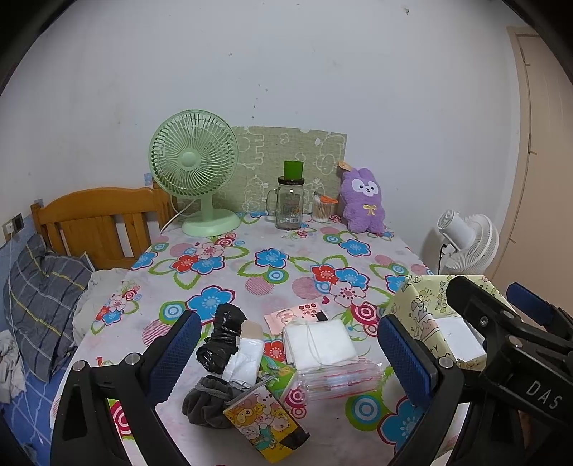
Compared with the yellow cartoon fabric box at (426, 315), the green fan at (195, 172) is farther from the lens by 9.0 in.
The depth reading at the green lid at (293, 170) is 21.5 in.
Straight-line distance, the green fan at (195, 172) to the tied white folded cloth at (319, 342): 16.2 in.
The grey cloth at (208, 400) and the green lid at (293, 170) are 20.6 in apart.
